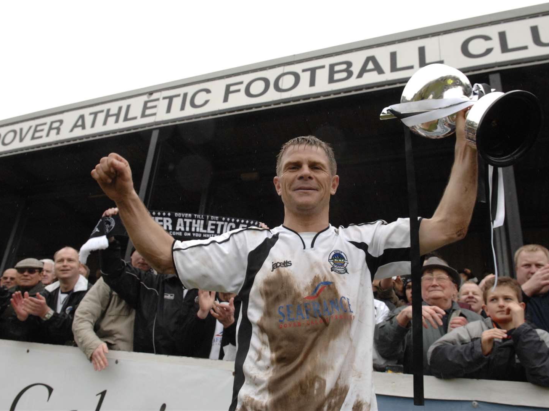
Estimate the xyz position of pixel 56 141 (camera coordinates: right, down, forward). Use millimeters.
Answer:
(-4013, -1176, 7959)

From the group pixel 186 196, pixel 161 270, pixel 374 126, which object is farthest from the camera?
pixel 186 196

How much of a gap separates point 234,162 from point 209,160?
53 centimetres

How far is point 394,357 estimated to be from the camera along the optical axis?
9.47ft

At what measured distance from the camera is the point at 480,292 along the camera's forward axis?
3.88 meters

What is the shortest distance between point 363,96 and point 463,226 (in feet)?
15.6

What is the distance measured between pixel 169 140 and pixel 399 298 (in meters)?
5.15

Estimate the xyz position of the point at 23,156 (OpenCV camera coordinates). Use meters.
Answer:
(-5.43, -1.07, 9.37)

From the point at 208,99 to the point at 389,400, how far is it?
5.44m

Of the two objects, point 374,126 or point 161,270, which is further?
point 374,126

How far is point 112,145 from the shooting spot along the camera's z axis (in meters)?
8.83

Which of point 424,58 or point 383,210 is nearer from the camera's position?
point 424,58

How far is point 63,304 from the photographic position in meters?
4.34

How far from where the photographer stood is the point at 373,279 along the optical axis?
1707mm

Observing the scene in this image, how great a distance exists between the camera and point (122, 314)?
3.78 meters

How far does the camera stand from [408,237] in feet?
5.37

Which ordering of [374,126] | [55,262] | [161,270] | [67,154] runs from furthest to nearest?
1. [67,154]
2. [374,126]
3. [55,262]
4. [161,270]

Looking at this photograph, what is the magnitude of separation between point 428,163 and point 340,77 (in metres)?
3.63

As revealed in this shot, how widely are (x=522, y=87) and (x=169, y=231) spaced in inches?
209

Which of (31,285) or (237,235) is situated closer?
(237,235)

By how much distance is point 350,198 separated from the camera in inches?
418

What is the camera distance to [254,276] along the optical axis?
62.9 inches

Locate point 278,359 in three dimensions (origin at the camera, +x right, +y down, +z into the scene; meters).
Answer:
(0.01, 0.52, 1.45)
